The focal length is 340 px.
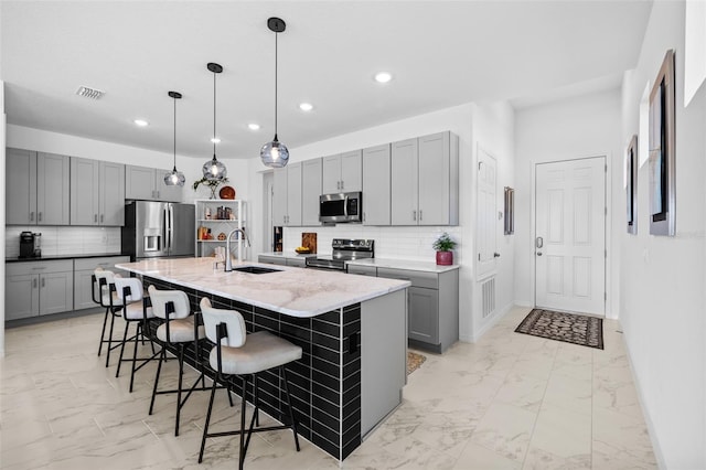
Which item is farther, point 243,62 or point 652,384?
point 243,62

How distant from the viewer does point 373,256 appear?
494 centimetres

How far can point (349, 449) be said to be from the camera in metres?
2.01

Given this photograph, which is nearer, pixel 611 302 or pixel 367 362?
pixel 367 362

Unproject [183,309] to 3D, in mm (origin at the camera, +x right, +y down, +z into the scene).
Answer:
(-1151, 506, 2340)

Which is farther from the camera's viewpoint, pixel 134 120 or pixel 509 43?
pixel 134 120

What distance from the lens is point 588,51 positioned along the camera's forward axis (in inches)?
110

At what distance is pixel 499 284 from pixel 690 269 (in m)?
3.56

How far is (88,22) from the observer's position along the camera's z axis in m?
2.42

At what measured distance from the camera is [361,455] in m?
2.01

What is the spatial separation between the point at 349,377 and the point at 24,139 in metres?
5.88

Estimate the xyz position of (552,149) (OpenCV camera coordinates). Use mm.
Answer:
(3060, -1314, 5289)

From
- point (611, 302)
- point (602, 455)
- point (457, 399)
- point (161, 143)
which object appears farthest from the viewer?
point (161, 143)

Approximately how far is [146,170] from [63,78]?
9.18 ft

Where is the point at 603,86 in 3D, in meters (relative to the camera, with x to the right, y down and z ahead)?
(3.40, -2.01, 4.66)

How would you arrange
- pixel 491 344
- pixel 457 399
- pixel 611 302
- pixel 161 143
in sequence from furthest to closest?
pixel 161 143
pixel 611 302
pixel 491 344
pixel 457 399

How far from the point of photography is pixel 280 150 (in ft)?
9.14

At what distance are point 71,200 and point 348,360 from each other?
5.47 metres

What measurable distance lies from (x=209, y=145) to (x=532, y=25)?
501cm

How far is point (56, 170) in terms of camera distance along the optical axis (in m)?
5.07

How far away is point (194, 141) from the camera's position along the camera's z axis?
18.3 ft

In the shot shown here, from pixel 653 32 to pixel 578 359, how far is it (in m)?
2.83

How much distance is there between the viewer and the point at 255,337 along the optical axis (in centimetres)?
220
